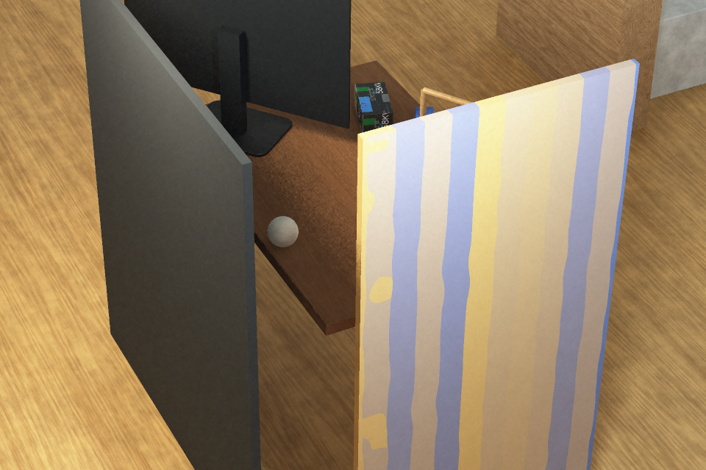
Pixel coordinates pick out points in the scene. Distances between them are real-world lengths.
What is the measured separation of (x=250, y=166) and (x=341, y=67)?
2.400 ft

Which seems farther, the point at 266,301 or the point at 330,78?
the point at 266,301

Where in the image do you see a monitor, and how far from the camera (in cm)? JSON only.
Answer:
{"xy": [258, 59], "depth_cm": 412.1}

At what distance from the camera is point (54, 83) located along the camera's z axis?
5598mm

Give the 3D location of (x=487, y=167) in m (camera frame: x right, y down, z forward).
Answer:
(0.255, -0.128, 3.418)

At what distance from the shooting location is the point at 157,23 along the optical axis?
4193 mm

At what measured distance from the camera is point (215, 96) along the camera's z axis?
5.546m

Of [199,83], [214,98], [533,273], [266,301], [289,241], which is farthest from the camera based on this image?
[214,98]

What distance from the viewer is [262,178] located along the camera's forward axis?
13.489ft

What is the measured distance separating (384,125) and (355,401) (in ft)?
2.796

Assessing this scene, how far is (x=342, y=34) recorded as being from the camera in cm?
397.9

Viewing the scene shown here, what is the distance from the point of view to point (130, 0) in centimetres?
418.9

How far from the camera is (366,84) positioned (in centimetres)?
432.1

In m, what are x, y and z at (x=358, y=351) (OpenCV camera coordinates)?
(0.011, 0.228, 3.540)

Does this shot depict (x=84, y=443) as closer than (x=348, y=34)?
No

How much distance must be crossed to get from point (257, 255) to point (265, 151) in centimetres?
77.0

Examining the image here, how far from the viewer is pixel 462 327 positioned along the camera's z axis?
143.01 inches

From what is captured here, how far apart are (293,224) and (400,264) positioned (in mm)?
483
